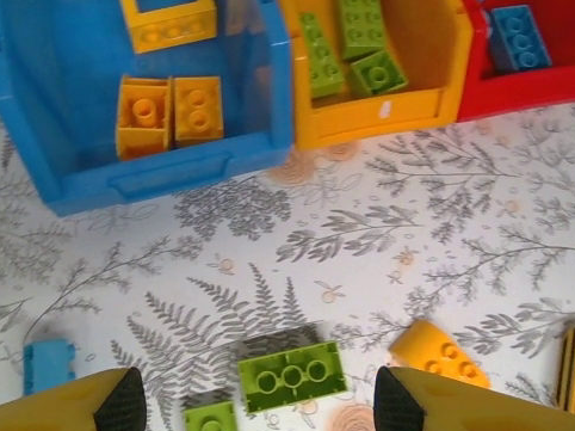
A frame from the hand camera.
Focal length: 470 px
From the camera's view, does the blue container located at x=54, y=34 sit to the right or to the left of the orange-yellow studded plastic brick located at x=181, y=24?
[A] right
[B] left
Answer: B
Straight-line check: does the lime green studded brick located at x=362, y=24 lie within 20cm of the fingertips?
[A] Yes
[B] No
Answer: B
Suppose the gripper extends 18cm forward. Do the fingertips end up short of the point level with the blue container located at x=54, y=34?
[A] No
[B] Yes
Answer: B
